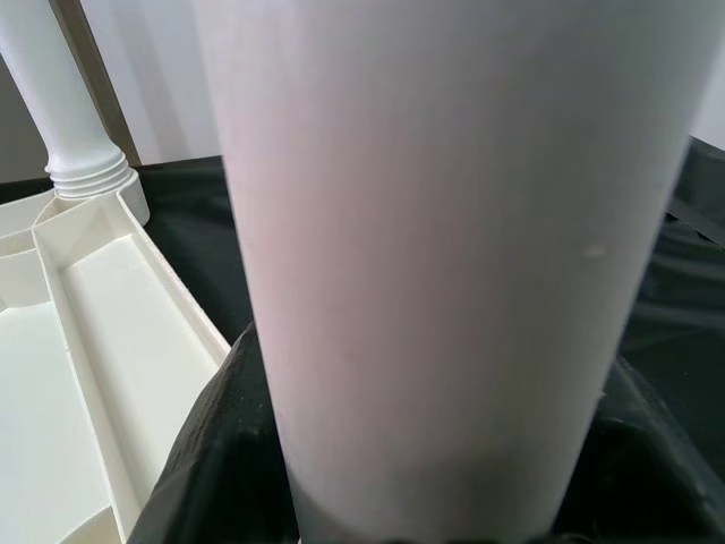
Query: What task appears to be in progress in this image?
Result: Handling a pale, tapered object.
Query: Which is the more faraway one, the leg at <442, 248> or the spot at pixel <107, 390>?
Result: The spot at pixel <107, 390>
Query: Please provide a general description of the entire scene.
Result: A pale, smooth, tapered object fills the centre of the view, with dark gripper parts on either side of its lower portion. To the left is a white, plastic-looking piece with raised edges and a white tubular post standing at its corner. Black material covers the surface behind them, and a light-coloured background is visible above.
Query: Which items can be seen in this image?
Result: A pale tapered object, dark gripper parts, a white piece with raised edges, a white tubular post and black material are visible.
